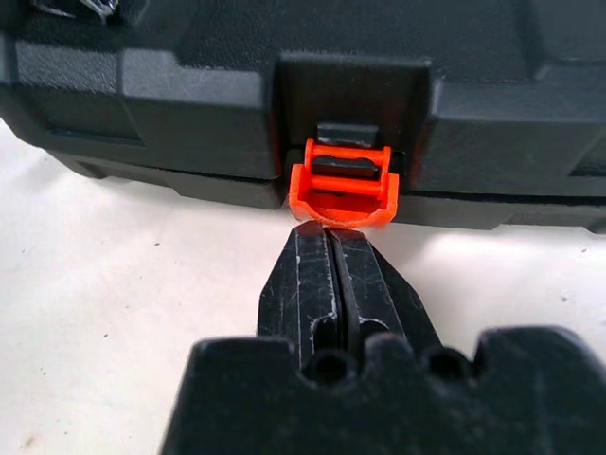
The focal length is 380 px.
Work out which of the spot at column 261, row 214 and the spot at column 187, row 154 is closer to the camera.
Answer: the spot at column 187, row 154
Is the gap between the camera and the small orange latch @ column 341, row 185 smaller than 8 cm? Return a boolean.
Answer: false
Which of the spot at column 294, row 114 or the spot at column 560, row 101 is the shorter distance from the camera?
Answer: the spot at column 560, row 101
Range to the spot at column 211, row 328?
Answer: roughly 11.7 cm
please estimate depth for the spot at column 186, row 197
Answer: roughly 14.0 cm
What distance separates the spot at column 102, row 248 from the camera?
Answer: roughly 13.1 cm
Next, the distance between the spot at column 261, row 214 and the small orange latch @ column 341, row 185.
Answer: roughly 4.0 cm
